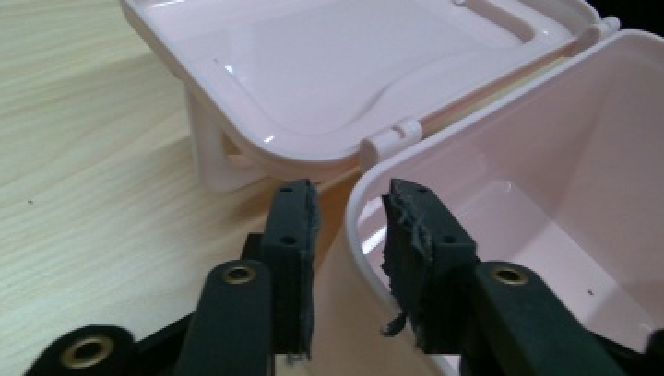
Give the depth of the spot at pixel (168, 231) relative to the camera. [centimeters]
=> Approx. 22.4 cm.
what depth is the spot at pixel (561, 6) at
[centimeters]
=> Approx. 23.4 cm.
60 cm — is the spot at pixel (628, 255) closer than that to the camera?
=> Yep.
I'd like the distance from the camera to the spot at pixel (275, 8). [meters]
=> Approx. 0.217 m.
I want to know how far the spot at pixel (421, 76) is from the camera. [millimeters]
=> Approx. 189 mm.
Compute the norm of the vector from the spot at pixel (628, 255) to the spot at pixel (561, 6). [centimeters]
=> Approx. 16.1 cm.
